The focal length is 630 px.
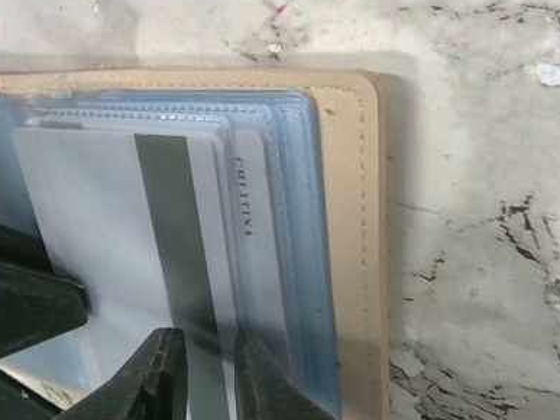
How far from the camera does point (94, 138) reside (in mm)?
143

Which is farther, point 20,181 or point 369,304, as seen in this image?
point 20,181

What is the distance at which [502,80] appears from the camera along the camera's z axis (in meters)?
0.115

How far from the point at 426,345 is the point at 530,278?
2.7 cm

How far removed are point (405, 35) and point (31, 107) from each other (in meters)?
0.094

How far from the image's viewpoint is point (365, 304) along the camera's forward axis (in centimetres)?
13.7

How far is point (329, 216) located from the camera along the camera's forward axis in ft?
0.434

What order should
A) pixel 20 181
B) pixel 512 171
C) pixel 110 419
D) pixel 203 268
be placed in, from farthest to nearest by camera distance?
pixel 20 181 → pixel 203 268 → pixel 512 171 → pixel 110 419

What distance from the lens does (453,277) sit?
13.1 centimetres

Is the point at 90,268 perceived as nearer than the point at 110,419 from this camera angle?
No

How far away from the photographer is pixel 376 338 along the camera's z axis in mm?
139

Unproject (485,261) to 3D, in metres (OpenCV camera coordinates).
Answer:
(0.040, 0.010, 0.127)

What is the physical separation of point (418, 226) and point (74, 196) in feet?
0.268

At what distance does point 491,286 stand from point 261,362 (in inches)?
1.93

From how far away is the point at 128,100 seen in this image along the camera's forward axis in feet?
0.472

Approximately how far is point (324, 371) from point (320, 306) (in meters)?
0.018

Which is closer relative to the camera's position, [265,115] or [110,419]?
[110,419]

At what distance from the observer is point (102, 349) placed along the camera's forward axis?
6.82 inches

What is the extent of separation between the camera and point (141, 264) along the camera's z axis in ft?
0.500

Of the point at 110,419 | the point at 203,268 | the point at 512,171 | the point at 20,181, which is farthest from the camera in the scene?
the point at 20,181

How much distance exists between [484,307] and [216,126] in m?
0.066

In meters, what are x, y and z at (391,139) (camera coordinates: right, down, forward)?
(0.022, -0.014, 0.128)

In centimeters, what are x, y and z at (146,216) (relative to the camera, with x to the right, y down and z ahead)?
(-3.1, 0.2, 14.5)
